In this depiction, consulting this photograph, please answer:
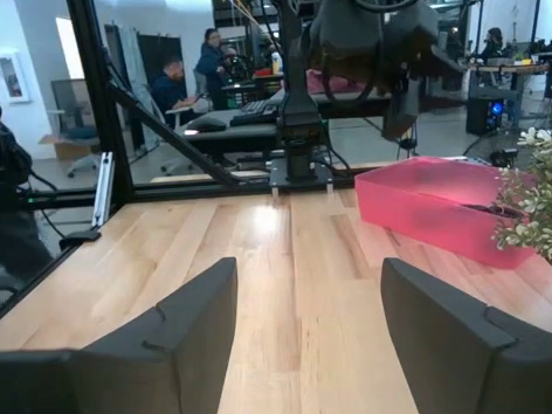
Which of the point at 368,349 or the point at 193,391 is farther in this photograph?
the point at 368,349

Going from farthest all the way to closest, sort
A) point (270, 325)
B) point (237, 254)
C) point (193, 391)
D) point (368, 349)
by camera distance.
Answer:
point (237, 254) → point (270, 325) → point (368, 349) → point (193, 391)

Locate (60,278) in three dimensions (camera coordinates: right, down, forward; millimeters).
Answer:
(-285, 95, 499)

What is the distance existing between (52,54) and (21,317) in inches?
194.30

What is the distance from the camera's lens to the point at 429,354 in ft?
0.262

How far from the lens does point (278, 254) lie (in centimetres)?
51.7

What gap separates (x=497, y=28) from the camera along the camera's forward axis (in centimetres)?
431.8

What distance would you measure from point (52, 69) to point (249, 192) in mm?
4708

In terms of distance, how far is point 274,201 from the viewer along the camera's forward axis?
0.715 metres

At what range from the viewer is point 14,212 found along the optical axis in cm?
78.5

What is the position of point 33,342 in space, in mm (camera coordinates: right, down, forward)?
(-246, 137, 381)

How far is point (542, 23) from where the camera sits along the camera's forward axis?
409.4cm

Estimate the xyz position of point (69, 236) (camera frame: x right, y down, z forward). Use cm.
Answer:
(-32.9, 4.8, 60.2)

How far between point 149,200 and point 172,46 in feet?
14.040

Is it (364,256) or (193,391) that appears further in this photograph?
(364,256)

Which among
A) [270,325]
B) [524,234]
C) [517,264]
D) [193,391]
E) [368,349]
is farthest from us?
[517,264]

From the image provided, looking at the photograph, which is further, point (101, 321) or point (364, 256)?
point (364, 256)

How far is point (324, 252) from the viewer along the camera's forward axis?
51.0 centimetres

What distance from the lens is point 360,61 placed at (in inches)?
17.01

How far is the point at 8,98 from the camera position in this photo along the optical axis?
14.389 feet

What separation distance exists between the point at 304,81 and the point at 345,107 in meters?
0.371

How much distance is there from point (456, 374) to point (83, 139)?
4.947m

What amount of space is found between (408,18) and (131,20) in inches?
194.53
